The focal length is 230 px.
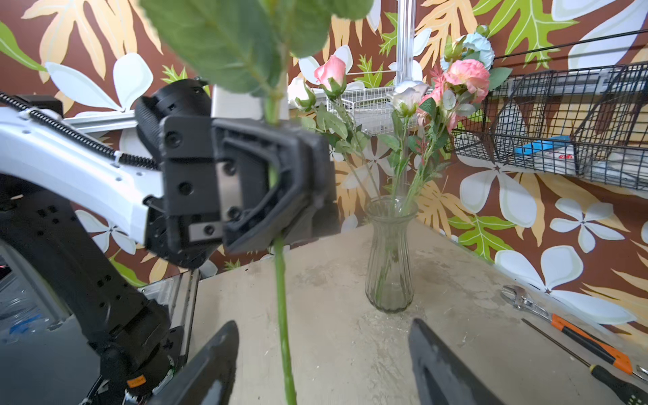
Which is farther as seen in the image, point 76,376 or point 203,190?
point 76,376

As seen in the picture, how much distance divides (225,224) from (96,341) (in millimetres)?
377

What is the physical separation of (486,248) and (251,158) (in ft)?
2.331

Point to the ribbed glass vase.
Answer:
(390,259)

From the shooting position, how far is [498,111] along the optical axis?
50.3 cm

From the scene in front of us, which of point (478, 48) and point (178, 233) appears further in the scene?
point (478, 48)

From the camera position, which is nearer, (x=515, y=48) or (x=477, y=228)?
(x=515, y=48)

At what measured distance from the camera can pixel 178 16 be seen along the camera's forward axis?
0.077 meters

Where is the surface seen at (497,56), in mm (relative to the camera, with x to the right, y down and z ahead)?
(375, -291, 485)

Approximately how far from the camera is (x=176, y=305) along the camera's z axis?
21.98 inches

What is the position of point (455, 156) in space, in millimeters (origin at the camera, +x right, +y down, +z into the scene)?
(377, -120, 643)

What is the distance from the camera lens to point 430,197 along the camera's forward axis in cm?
76.3

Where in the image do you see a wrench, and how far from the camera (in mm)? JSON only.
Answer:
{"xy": [518, 297], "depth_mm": 467}

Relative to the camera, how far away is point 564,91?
1.262 ft

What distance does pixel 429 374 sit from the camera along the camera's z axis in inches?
3.14

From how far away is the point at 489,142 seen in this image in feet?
1.765

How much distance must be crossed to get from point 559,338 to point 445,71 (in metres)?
0.474

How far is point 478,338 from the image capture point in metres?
0.415

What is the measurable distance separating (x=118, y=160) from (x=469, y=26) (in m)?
0.711
